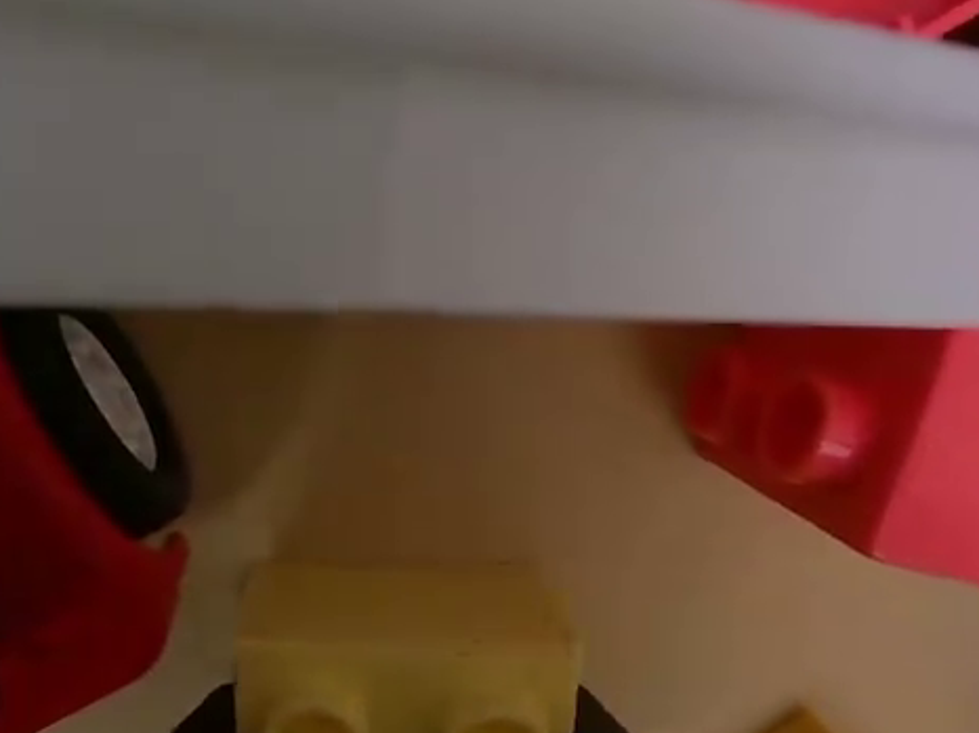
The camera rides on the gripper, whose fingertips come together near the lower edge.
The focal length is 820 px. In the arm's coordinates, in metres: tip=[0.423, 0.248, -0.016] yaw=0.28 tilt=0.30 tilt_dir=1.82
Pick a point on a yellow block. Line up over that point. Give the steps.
Yellow block: pixel (408, 727)
Spot straight below the gripper: (394, 729)
Error right in the picture ≈ 0.002 m
Error up in the picture ≈ 0.009 m
Picture right, in the arm's axes = (cos(yaw), sin(yaw)) = (cos(0.28), sin(0.28)) = (0.961, 0.276)
Picture up, in the arm's axes = (-sin(yaw), cos(yaw)) = (-0.276, 0.961)
Move = error right × picture right + error up × picture up = 0.002 × (0.961, 0.276) + 0.009 × (-0.276, 0.961) = (-0.001, 0.009) m
Goal = tip + move = (0.423, 0.248) + (-0.001, 0.009) = (0.422, 0.257) m
Length of the move = √((-0.001)² + 0.009²) = 0.009 m
Lined up to begin with (within 0.02 m)? 0.009 < 0.02, so yes
